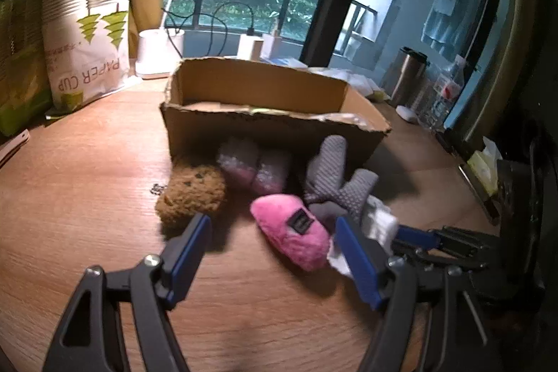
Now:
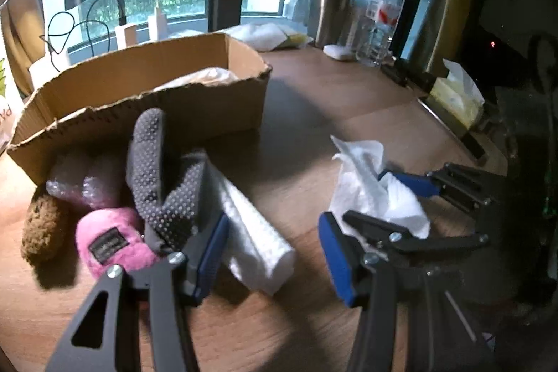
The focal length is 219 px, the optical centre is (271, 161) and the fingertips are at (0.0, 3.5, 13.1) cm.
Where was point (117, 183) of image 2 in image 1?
[285, 176]
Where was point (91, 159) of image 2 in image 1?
[261, 150]
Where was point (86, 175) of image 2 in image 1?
[260, 162]
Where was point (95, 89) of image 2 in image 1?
[232, 86]
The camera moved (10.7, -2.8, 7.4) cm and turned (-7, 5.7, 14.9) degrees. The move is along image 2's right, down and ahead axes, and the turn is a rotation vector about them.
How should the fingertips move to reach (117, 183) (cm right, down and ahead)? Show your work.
Same point in image 1: (285, 176)
Lens distortion: too large to triangulate
Depth by eye ~ 13.1 cm
Right of the camera ~ -11.3 cm
Down from the camera ~ 1.6 cm
Offset = (right, down, depth) - fingertips = (-11.3, 1.6, 13.1) - (0.0, 3.5, 13.1) = (-11.3, -1.9, 0.0) cm
Between the fingers? no
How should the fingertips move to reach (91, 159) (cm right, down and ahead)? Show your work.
Same point in image 1: (261, 150)
Lens distortion: too large to triangulate
Depth by eye ~ 12.9 cm
Right of the camera ~ -14.2 cm
Down from the camera ~ -0.2 cm
Offset = (right, down, depth) - fingertips = (-14.2, -0.2, 12.9) - (0.0, 3.5, 13.1) = (-14.2, -3.7, -0.2) cm
Between the fingers? no
